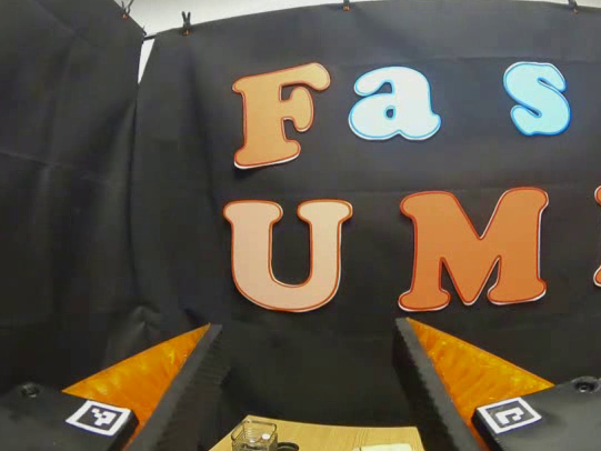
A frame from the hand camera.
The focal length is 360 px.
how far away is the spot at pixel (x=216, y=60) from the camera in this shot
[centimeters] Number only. 93.8
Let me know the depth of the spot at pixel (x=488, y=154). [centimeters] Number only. 73.6
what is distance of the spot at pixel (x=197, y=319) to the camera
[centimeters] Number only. 92.9
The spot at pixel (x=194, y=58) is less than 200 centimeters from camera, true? yep
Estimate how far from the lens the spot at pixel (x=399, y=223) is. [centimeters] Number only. 78.8
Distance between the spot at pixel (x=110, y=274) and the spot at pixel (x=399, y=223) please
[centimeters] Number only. 72.8
